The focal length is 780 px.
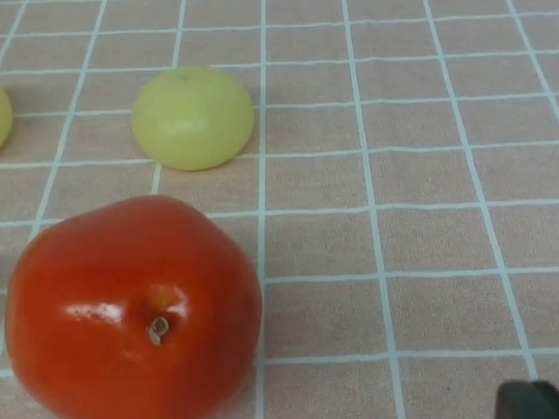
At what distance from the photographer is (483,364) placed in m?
0.279

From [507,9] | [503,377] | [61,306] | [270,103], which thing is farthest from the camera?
[507,9]

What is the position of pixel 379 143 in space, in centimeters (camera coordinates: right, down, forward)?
(4.8, -3.2, 37.8)

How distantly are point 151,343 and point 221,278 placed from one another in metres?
0.029

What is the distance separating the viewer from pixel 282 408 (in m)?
0.269

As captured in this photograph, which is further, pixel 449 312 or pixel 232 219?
pixel 232 219

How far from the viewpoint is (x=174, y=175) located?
0.366 metres

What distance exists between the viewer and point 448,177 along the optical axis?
357 millimetres

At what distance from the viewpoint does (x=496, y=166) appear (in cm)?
36.1

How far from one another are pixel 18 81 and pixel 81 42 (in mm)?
47

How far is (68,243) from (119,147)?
0.155m

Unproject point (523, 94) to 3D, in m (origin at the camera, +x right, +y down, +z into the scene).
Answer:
(0.125, -0.058, 0.403)

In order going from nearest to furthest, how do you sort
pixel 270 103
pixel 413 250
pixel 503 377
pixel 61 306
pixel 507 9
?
pixel 61 306 → pixel 503 377 → pixel 413 250 → pixel 270 103 → pixel 507 9

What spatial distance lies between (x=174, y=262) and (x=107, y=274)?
1.9 centimetres

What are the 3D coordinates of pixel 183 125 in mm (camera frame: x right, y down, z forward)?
(-42, -36, 347)

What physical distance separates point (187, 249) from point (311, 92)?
200mm

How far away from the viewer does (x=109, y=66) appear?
1.445 feet

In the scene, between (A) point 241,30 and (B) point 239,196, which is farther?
(A) point 241,30

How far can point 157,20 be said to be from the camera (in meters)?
0.476

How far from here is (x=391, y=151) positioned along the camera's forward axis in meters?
0.373

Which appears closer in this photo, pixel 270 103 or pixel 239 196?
pixel 239 196

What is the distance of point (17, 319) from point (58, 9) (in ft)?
1.000

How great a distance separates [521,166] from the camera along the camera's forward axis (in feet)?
1.182
